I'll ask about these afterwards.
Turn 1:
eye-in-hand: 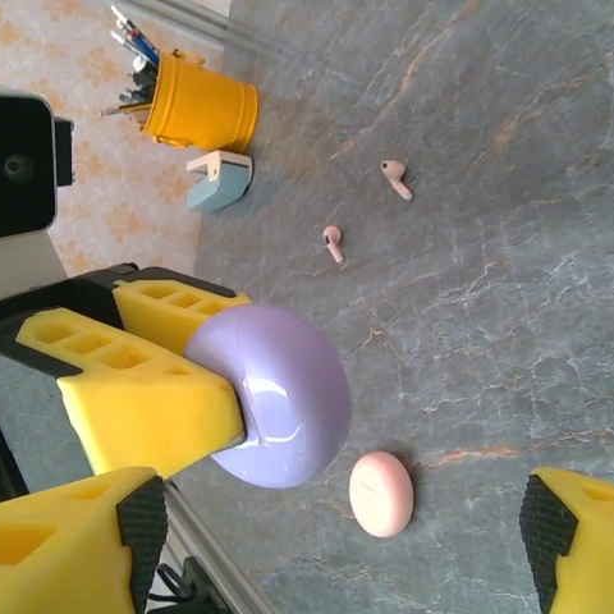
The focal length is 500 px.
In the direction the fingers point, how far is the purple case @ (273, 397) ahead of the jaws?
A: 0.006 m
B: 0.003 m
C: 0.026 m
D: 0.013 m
C
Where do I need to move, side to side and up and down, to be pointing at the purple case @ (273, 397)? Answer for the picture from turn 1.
0.016 m left / 0.002 m up.
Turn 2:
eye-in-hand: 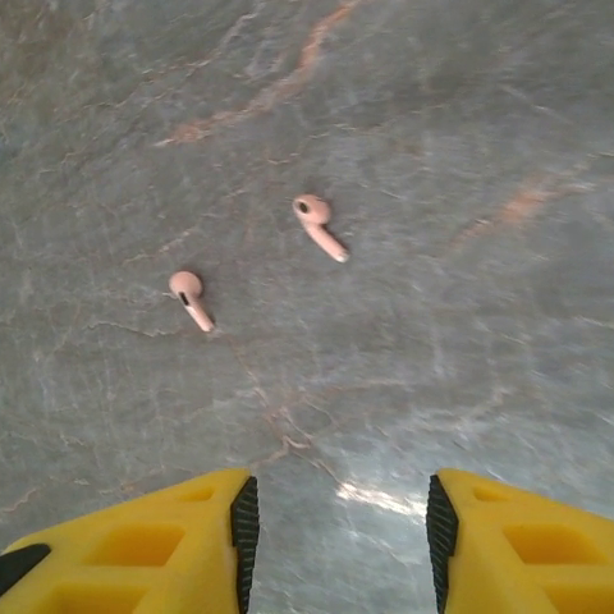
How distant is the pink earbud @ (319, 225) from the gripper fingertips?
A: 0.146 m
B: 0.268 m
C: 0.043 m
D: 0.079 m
A
